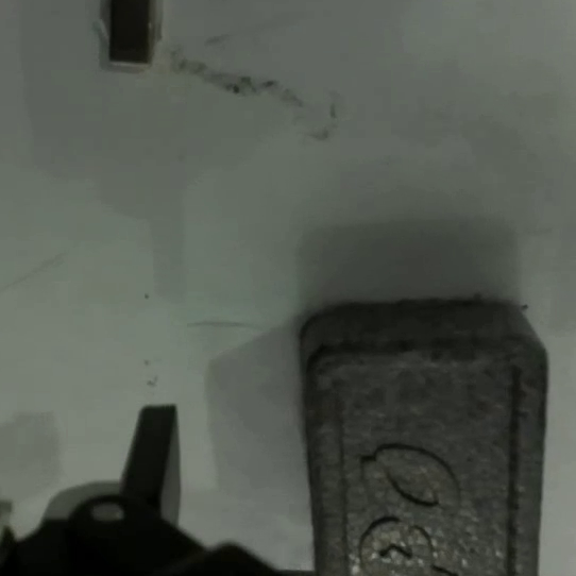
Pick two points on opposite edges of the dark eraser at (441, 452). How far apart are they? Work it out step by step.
True size ≈ 4.5 cm
Endpoints: (308, 459), (542, 448)
Size in the image = √((542 − 308)² + (459 − 448)²) = 234 px
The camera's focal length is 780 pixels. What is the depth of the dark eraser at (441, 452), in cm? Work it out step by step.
Distance from the camera = focal length × true size ÷ size in the image = 780 × 4.5 ÷ 234 = 15.0 cm
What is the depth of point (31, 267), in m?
0.196
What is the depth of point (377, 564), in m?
0.161
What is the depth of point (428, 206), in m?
0.178
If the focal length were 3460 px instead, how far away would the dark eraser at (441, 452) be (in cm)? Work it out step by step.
Distance from the camera = focal length × true size ÷ size in the image = 3460 × 4.5 ÷ 234 = 66.5 cm
